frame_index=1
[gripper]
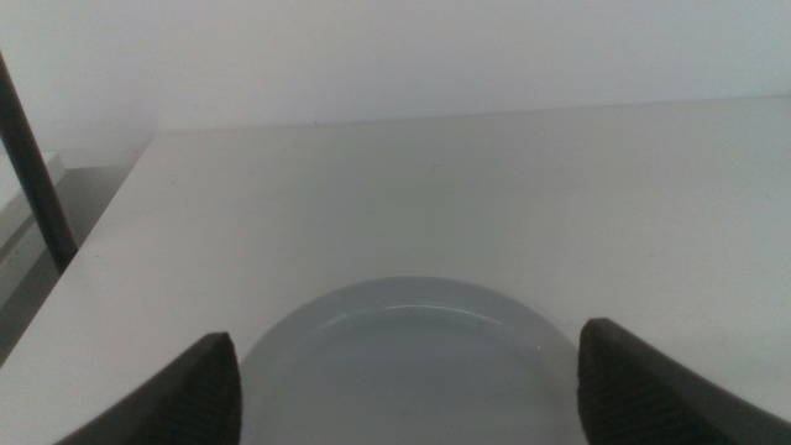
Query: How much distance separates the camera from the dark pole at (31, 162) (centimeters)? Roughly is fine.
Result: The depth is 40 cm.
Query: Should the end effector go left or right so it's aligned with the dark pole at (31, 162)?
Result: I'm going with left.
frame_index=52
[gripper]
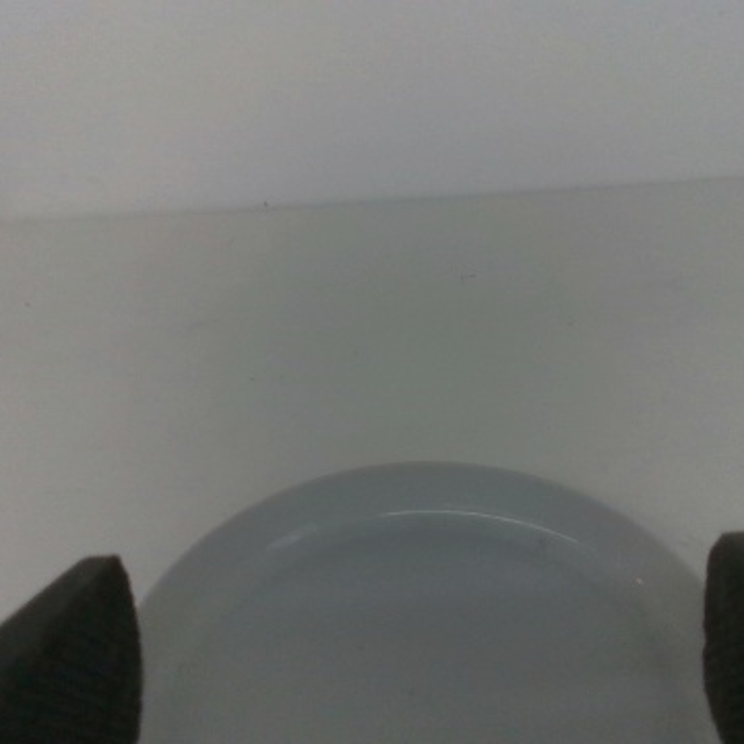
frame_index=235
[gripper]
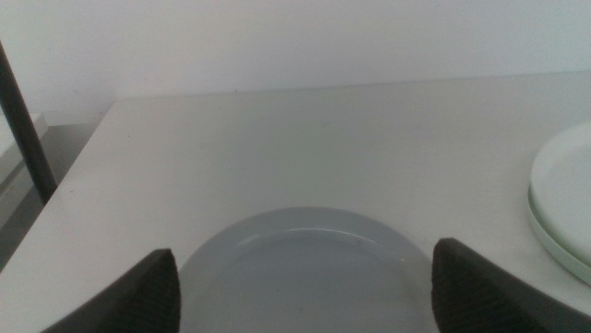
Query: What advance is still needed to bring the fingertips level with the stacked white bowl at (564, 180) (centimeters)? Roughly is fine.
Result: 26 cm ahead.
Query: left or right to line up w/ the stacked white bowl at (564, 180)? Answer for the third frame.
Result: Right, I think.
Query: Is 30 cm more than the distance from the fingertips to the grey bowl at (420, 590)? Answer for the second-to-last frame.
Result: Yes.
